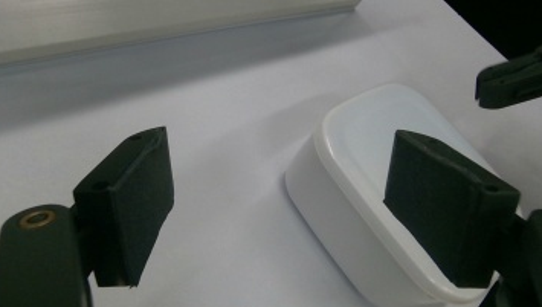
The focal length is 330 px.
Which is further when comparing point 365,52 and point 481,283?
point 365,52

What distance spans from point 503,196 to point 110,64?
0.23m

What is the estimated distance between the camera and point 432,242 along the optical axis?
9.0cm

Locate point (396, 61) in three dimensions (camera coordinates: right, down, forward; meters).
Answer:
(0.142, -0.104, 0.383)

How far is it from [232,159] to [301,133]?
0.07m

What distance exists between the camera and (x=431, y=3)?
51.5 cm

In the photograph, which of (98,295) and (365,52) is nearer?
(98,295)

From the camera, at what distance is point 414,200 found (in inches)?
3.87

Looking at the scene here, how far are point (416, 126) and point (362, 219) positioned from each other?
8.1cm

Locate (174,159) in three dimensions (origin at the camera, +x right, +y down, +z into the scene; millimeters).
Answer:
(-61, 4, 209)

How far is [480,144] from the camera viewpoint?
1.171ft

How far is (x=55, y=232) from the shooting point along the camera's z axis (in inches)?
2.55

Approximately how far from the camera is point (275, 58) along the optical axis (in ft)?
0.99

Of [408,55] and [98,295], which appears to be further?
[408,55]

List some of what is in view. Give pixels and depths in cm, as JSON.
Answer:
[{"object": "white lidded container", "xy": [370, 197], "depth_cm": 17.0}, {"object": "white table", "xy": [225, 165], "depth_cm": 22.1}]

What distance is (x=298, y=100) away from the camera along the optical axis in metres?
0.28

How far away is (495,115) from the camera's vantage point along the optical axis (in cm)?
40.3

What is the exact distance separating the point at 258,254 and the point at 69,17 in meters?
0.20
